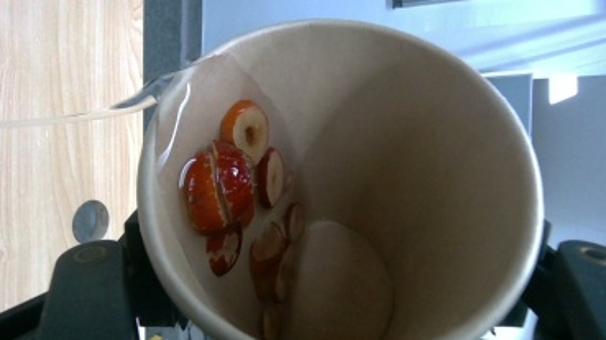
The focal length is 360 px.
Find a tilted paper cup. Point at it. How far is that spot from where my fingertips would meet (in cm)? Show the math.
Where the fingertips would meet: at (316, 179), depth: about 11.2 cm
Tilted paper cup: at (352, 184), depth: about 15.2 cm
Ahead = object depth - fingertip depth = 15.2 - 11.2 = 4.0 cm
Right of the fingertips: about 1.8 cm
Down from the fingertips: about 0.4 cm
Distance = sqrt(ahead^2 + right^2 + down^2) = sqrt(4.0^2 + 1.8^2 + 0.4^2) = 4.4 cm
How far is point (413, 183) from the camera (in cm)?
11.9
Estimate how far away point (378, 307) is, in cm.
13.8
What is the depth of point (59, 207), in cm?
35.4
